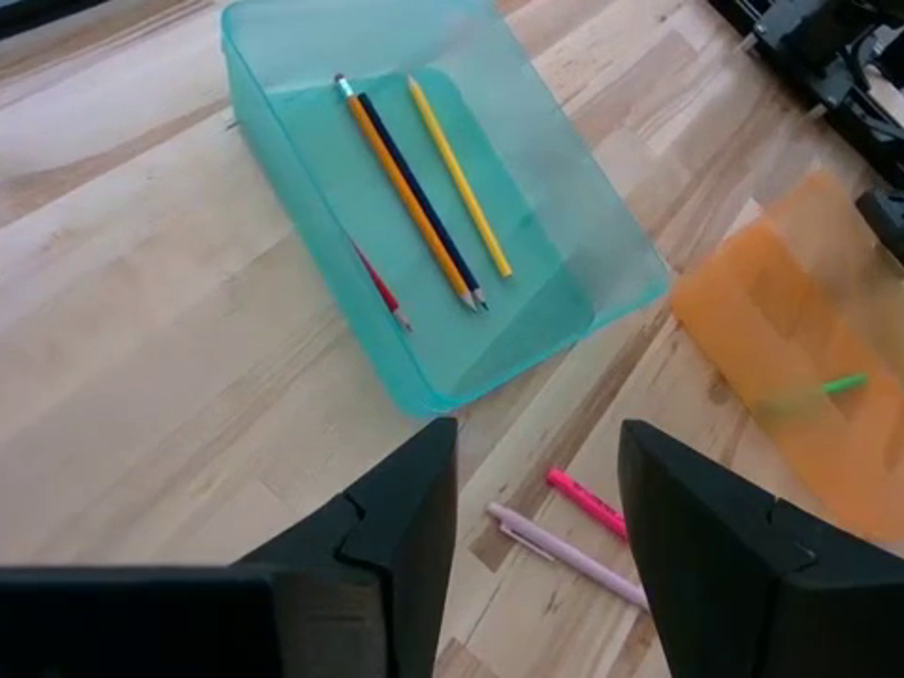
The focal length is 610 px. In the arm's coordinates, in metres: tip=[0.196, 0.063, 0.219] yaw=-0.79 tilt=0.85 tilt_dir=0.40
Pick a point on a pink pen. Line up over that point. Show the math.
Pink pen: at (592, 505)
Spot straight below the gripper: (332, 559)
Error right in the image ~ 0.156 m
Error up in the image ~ 0.037 m
Image right, in the arm's axes = (cos(yaw), sin(yaw)) = (cos(-0.79), sin(-0.79)) = (0.704, -0.710)
Image up, in the arm's axes = (-sin(yaw), cos(yaw)) = (0.710, 0.704)
Move = error right * image right + error up * image up = 0.156 * (0.704, -0.710) + 0.037 * (0.710, 0.704) = (0.136, -0.085) m
New position = tip + move = (0.196, 0.063) + (0.136, -0.085) = (0.332, -0.022) m
Length of the move = sqrt(0.136**2 + (-0.085)**2) = 0.160 m
Already lined up (within 0.02 m)? 0.160 >= 0.02, so no
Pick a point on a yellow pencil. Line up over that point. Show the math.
Yellow pencil: at (417, 91)
Spot straight below the gripper: (332, 559)
Error right in the image ~ 0.025 m
Error up in the image ~ 0.325 m
Image right, in the arm's axes = (cos(yaw), sin(yaw)) = (cos(-0.79), sin(-0.79)) = (0.704, -0.710)
Image up, in the arm's axes = (-sin(yaw), cos(yaw)) = (0.710, 0.704)
Move = error right * image right + error up * image up = 0.025 * (0.704, -0.710) + 0.325 * (0.710, 0.704) = (0.248, 0.211) m
New position = tip + move = (0.196, 0.063) + (0.248, 0.211) = (0.444, 0.274) m
Length of the move = sqrt(0.248**2 + 0.211**2) = 0.326 m
Already lined up (within 0.02 m)? 0.326 >= 0.02, so no
